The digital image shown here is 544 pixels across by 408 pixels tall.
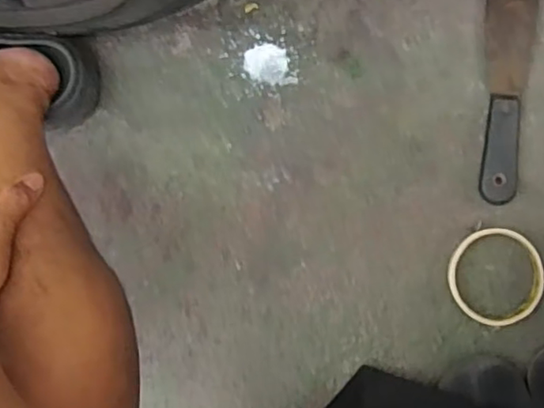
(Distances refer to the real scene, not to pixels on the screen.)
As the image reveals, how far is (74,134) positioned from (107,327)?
23.1 centimetres

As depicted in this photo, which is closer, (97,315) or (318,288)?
(97,315)

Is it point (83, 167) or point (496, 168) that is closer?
point (496, 168)

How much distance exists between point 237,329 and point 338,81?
0.26 meters

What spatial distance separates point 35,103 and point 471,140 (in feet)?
1.30

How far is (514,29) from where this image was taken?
53.8 cm

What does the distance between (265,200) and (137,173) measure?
0.13 meters

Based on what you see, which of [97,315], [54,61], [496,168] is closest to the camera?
[97,315]

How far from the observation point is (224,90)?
0.59 meters

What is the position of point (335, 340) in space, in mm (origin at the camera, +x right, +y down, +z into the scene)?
(62, 127, 571)

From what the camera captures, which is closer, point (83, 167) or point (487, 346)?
point (487, 346)

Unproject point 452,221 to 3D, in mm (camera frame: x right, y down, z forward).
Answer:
(170, 16, 551)

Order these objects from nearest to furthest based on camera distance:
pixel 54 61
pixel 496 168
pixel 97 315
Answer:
1. pixel 97 315
2. pixel 496 168
3. pixel 54 61

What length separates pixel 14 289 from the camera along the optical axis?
0.46m

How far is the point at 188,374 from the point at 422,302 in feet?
0.76

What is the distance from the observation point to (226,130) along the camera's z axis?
1.936 feet

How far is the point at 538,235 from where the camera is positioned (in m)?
0.53

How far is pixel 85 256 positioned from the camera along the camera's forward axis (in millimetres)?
493

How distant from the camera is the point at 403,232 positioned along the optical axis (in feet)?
1.84

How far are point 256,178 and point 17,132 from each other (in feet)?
0.69

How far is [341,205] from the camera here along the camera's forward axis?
0.57m

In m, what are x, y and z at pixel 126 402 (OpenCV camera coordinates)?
(-0.105, 0.145, 0.466)

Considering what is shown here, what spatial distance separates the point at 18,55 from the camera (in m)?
0.57
